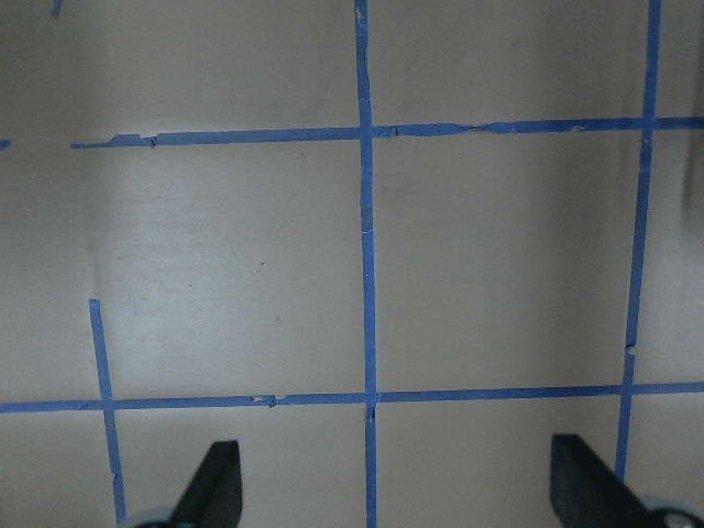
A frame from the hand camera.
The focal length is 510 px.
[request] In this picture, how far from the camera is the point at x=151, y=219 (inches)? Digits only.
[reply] 17.5
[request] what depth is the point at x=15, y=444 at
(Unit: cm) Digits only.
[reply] 48.6
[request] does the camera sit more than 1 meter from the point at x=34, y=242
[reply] no
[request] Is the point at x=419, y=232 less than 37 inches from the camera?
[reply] yes
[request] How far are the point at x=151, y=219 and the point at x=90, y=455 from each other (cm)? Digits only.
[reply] 23.9
